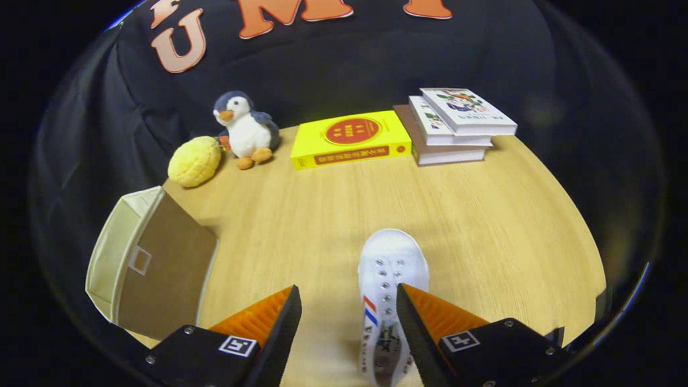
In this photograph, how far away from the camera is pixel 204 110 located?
74.6cm

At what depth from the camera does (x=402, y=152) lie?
17.83 inches

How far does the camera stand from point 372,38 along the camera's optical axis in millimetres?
490

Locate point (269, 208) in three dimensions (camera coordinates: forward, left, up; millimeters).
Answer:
(413, 146, -34)

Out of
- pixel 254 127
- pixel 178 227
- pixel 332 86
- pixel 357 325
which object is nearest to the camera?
pixel 357 325

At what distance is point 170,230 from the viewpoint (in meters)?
0.26

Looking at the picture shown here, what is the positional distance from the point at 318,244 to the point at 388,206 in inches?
5.36

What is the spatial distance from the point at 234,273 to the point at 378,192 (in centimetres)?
30.2

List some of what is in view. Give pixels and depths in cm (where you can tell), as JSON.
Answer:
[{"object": "storage box", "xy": [145, 265]}, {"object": "wooden table", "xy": [510, 219], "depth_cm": 28.7}, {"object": "white shoe", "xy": [387, 299], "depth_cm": 19.9}]

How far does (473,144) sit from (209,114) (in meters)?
0.97

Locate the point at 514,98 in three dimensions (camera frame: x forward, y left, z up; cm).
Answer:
(50.6, -58.4, 38.3)

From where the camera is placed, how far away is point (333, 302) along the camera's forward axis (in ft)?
0.85

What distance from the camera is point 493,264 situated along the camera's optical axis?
245 mm

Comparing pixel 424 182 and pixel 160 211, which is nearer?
pixel 160 211

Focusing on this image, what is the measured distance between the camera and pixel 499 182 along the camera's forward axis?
1.148 feet

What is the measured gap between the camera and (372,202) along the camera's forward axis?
37.4 centimetres

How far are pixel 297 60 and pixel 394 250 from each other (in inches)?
27.02

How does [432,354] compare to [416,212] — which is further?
[416,212]
